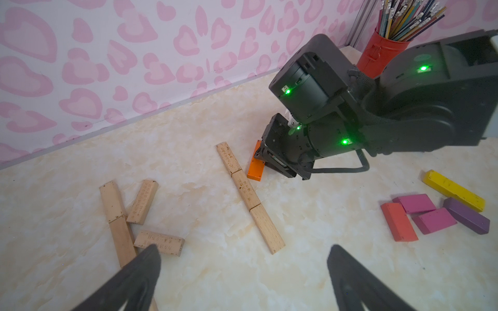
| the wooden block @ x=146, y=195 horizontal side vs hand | Left. |
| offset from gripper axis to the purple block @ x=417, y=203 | Right by 0.32 metres; down by 0.13 metres. |
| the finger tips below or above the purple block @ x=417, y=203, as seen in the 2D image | Below. |
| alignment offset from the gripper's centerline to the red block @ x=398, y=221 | Right by 0.27 metres; down by 0.15 metres. |
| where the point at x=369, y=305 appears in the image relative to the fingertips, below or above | Below. |
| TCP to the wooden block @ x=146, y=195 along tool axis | 0.19 metres. |
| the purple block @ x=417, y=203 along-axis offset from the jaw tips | 0.19 metres. |
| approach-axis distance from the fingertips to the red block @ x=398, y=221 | 0.16 metres. |
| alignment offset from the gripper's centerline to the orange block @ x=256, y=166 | Right by 0.03 metres; down by 0.10 metres. |
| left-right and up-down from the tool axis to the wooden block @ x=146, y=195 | Left by 0.18 metres; down by 0.12 metres. |
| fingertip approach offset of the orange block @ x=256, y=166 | 0.25 metres. |
